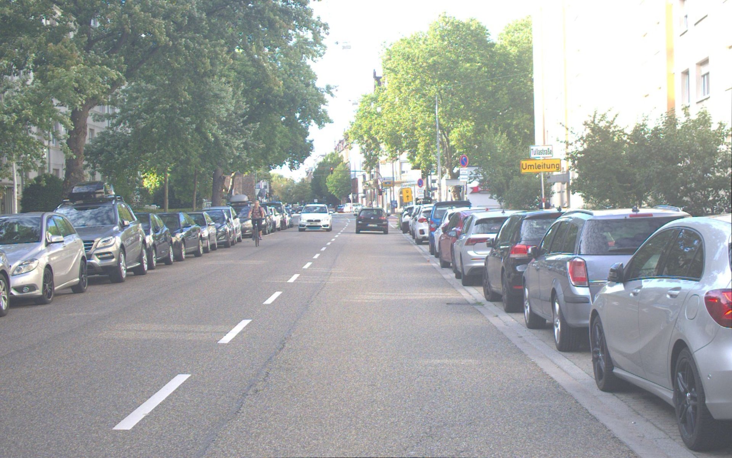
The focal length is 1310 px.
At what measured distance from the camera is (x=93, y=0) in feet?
142

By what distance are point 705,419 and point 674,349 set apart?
1.59ft

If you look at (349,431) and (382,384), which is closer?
(349,431)

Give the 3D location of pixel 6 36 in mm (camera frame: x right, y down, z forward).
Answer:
(-12193, -6361, 44627)

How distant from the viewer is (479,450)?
822cm

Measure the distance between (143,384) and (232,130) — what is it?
59.3 meters

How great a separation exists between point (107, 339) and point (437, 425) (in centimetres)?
674

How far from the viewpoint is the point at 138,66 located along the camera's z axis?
45018mm

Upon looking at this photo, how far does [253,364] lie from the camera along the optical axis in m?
12.8

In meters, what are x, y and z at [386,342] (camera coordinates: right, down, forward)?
(0.27, 1.35, 15.15)

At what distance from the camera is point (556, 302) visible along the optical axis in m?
14.5

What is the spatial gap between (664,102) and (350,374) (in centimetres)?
4685

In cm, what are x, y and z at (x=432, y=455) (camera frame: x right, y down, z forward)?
(43, 141, 805)

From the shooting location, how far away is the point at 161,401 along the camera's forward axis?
33.3ft

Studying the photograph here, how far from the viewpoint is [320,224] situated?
73743 millimetres

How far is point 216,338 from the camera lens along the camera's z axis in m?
15.3

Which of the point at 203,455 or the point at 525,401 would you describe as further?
the point at 525,401

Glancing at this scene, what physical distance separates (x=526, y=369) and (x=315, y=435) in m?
4.27

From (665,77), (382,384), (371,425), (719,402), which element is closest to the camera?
(719,402)

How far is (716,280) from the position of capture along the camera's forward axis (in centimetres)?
792

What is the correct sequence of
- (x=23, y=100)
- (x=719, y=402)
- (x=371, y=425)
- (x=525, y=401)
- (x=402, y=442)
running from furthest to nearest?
1. (x=23, y=100)
2. (x=525, y=401)
3. (x=371, y=425)
4. (x=402, y=442)
5. (x=719, y=402)

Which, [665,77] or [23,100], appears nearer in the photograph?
[23,100]

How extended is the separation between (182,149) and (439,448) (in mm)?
56848
